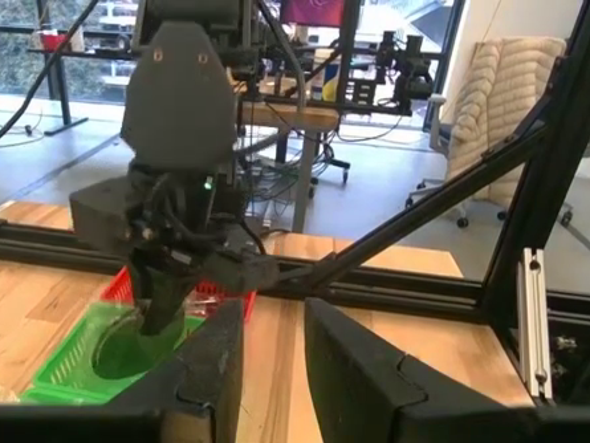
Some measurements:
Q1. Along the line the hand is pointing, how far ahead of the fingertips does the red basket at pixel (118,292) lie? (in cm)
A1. 31.9 cm

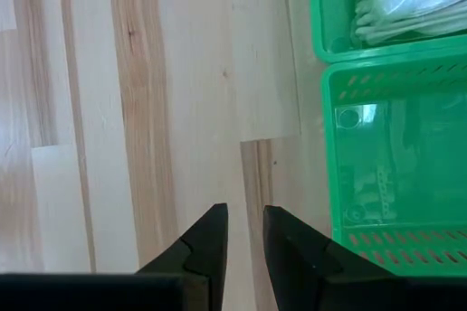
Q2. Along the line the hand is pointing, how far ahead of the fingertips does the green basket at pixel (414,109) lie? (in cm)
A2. 9.7 cm

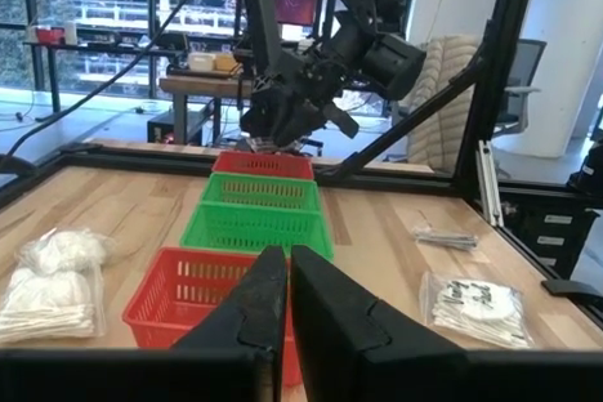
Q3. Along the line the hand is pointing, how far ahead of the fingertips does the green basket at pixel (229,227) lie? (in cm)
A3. 37.1 cm

